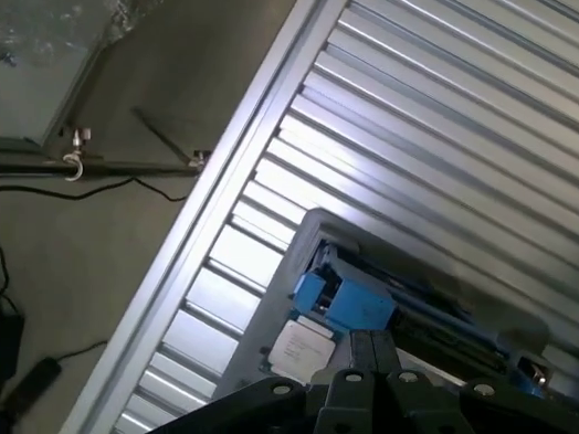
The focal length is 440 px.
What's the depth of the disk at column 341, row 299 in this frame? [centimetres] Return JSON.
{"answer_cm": 18.7}
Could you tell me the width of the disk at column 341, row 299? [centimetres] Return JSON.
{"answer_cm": 2.5}
